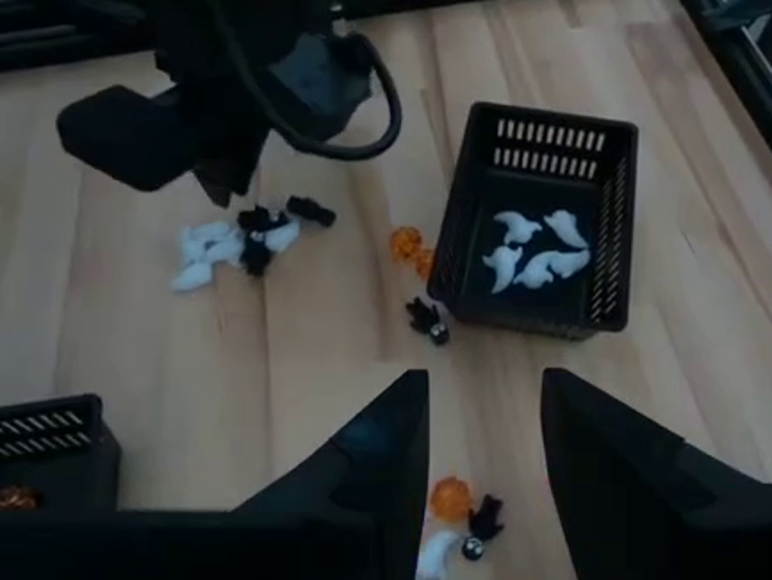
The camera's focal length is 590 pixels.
- To spot the basket at pixel x=546, y=163 near the beginning of an edge-to-edge sweep of the photo, should the sweep begin at the left or right edge?
- Right.
- Drag the basket at pixel x=546, y=163 horizontally toward the nearest side edge of the frame. Which of its sides is at the back, right or left?
- Left.
